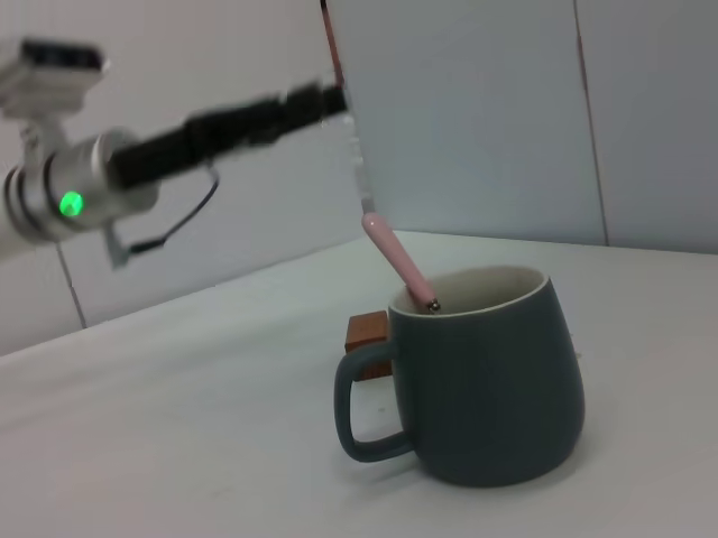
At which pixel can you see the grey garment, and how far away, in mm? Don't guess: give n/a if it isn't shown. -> n/a
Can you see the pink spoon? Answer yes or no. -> Yes
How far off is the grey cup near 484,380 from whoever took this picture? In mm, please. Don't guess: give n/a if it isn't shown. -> Approximately 305 millimeters.
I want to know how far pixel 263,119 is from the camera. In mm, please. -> Pixel 263,119 sits about 430 millimeters away.
